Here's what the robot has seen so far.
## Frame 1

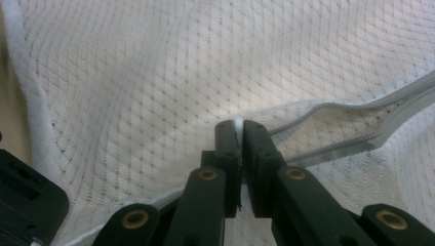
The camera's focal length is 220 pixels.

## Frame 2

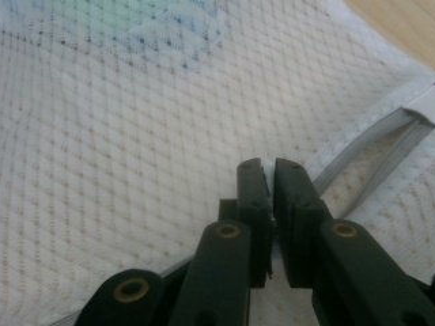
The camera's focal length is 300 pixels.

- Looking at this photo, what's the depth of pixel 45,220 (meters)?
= 0.133
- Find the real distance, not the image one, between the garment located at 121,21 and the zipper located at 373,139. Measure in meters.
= 0.130
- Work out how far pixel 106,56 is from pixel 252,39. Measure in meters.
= 0.073
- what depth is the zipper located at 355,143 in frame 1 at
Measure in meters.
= 0.102
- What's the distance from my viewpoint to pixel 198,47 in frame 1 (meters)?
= 0.139
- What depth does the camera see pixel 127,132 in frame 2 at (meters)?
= 0.141
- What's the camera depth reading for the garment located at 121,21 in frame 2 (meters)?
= 0.150
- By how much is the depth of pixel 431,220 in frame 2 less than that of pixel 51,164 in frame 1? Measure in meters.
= 0.039
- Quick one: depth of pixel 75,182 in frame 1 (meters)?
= 0.127
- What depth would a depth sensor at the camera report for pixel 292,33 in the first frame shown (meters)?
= 0.138
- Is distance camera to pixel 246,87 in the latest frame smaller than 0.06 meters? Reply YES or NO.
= NO
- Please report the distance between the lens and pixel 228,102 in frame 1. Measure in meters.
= 0.133
